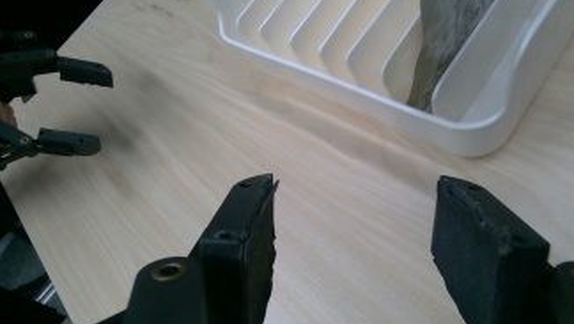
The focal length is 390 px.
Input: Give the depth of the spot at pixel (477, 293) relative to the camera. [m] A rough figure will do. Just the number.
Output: 0.07
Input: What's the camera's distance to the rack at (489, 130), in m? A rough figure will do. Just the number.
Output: 0.18
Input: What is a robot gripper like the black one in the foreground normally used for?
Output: It is normally used for grasping and holding objects so they can be moved.
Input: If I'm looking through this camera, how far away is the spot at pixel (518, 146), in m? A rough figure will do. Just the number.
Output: 0.21
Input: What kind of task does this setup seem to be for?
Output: Robotic handling of objects on a table
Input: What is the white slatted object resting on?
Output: A light wooden tabletop
